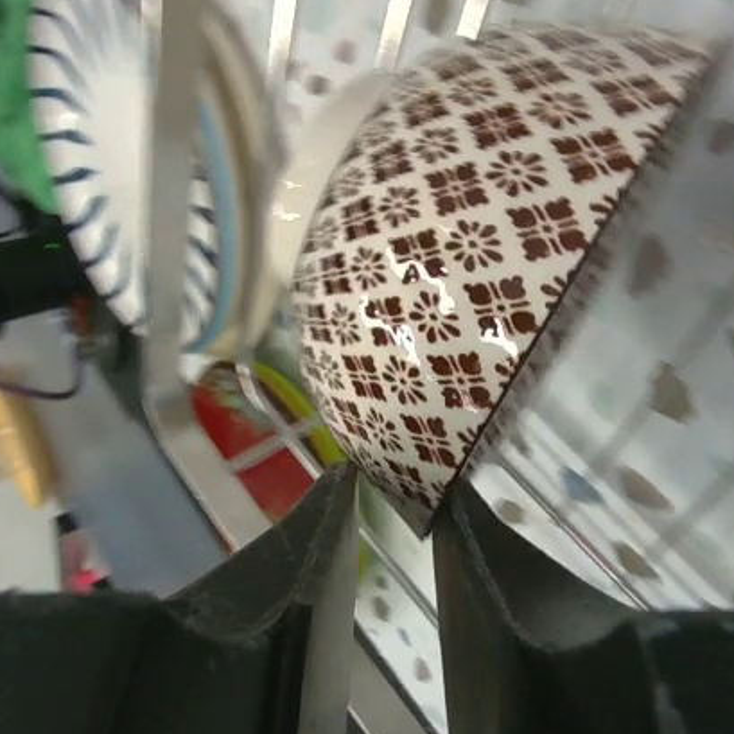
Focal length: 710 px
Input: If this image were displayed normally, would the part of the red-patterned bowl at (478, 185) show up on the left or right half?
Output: Right
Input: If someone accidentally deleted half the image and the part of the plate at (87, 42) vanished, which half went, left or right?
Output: Left
